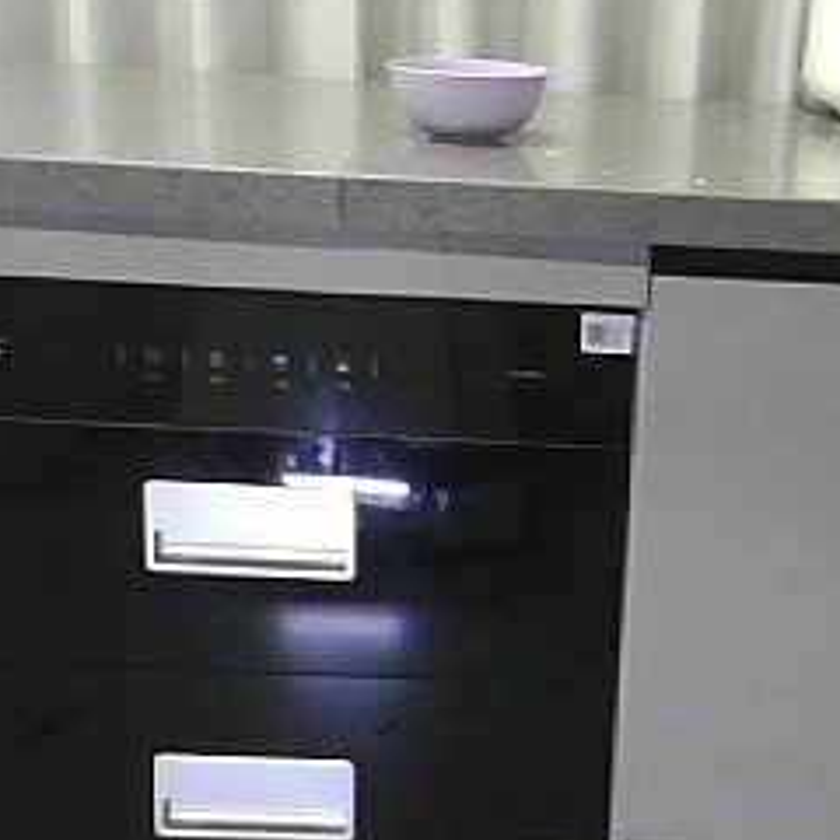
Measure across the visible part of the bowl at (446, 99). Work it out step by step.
True size ~ 11.4 cm
Edges: (397, 99), (537, 99)
Size in pixels = 537 - 397 = 140 px
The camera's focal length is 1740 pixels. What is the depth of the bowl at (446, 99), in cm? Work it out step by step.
Depth = focal length * true size / size in pixels = 1740 * 11.4 / 140 = 141.7 cm
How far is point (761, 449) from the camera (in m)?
1.350
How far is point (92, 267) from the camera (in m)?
1.290
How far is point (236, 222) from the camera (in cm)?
127.1
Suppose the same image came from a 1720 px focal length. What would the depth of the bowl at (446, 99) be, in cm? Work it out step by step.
Depth = focal length * true size / size in pixels = 1720 * 11.4 / 140 = 140.1 cm
